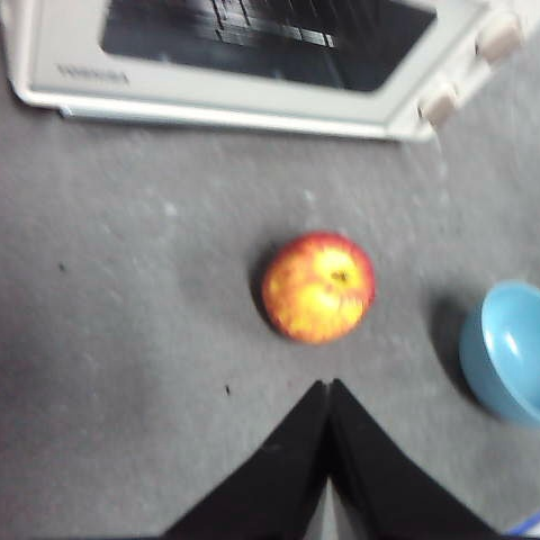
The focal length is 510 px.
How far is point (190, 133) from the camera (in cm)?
40.9
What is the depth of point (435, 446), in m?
0.382
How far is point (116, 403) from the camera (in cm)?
28.7
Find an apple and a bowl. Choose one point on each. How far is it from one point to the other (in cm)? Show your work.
Apple: at (317, 287), depth ≈ 31.6 cm
Bowl: at (529, 354), depth ≈ 45.9 cm
Offset across the image ≈ 19.7 cm
Depth offset = 45.9 - 31.6 = 14.3 cm
Total distance = √(offset across the image² + depth offset²) = √(19.7² + 14.3²) = 24.3 cm
